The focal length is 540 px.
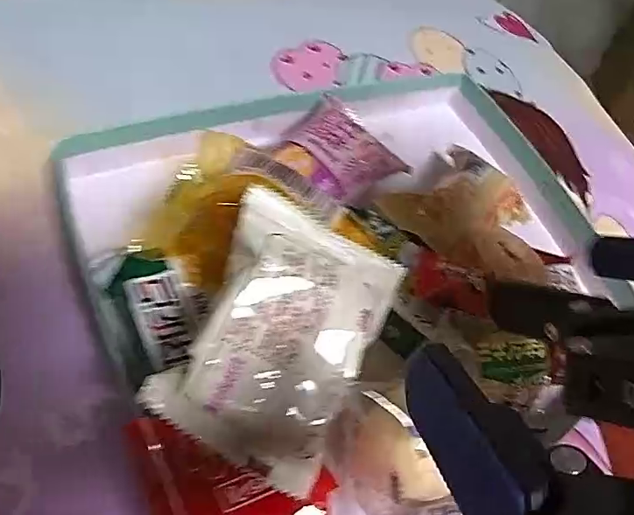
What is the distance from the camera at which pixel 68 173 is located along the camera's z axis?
0.244m

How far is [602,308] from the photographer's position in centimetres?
15.4

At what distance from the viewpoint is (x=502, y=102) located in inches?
15.98

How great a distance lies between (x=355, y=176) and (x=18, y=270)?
170mm

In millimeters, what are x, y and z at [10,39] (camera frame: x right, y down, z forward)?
(-194, -141, 285)

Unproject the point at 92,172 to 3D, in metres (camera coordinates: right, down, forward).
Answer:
(-0.113, -0.042, 0.253)

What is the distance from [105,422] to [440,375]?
152 mm

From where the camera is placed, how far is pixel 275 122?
30.4cm

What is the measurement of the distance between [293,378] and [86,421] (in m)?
0.093

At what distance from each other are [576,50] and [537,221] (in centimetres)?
140.9

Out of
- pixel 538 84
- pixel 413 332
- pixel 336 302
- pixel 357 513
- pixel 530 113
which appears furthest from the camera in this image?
pixel 538 84

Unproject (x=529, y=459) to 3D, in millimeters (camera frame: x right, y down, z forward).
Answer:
(36, 33, 80)

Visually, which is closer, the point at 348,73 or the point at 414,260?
the point at 414,260

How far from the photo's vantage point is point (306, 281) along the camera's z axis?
17.9 centimetres

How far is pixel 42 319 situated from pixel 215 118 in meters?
0.140

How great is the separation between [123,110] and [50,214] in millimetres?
84

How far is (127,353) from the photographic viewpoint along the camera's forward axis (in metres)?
0.195

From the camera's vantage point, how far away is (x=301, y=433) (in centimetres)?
16.8

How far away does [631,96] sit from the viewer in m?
1.437

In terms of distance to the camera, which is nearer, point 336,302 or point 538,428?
point 336,302

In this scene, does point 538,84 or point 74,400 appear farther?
point 538,84

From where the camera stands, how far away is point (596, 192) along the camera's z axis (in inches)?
15.54

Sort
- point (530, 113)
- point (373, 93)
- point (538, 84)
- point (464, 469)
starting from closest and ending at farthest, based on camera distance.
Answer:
point (464, 469) → point (373, 93) → point (530, 113) → point (538, 84)
